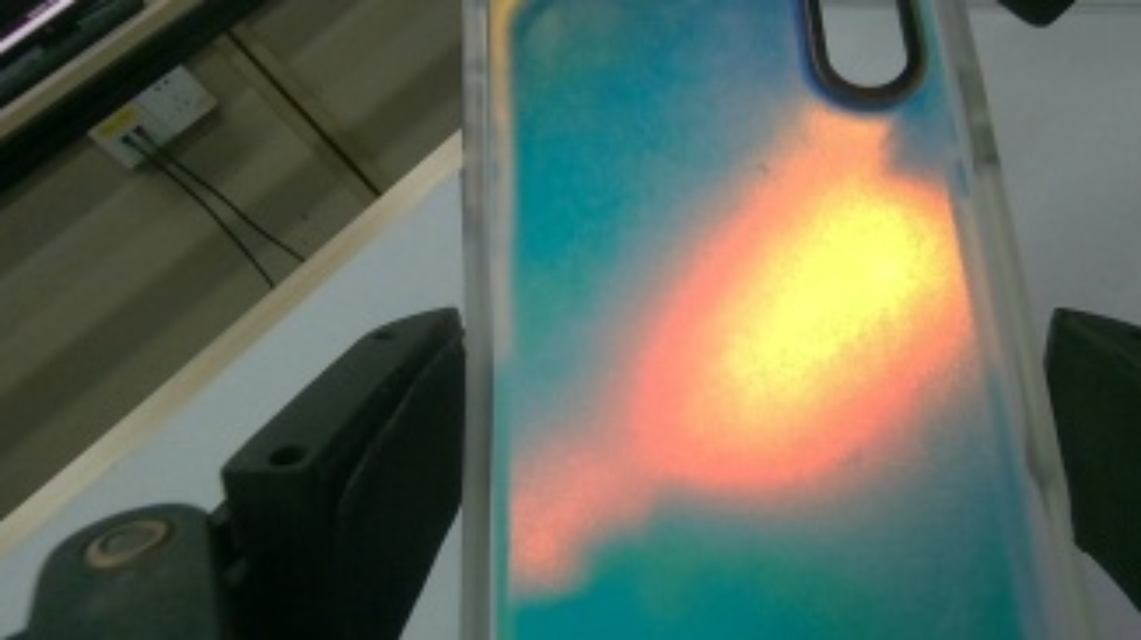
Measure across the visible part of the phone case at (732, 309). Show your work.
Physical span ≈ 6.4 cm
Endpoints: (470, 309), (1020, 309)
Apparent span = 1020 − 470 = 550 px
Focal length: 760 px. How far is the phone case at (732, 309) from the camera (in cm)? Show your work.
Distance = focal length × physical span ÷ apparent span = 760 × 6.4 ÷ 550 = 8.8 cm
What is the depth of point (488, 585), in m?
0.082
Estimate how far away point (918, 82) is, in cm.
9.7
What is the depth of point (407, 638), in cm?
20.8
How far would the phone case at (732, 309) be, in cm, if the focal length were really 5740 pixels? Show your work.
Distance = focal length × physical span ÷ apparent span = 5740 × 6.4 ÷ 550 = 66.8 cm
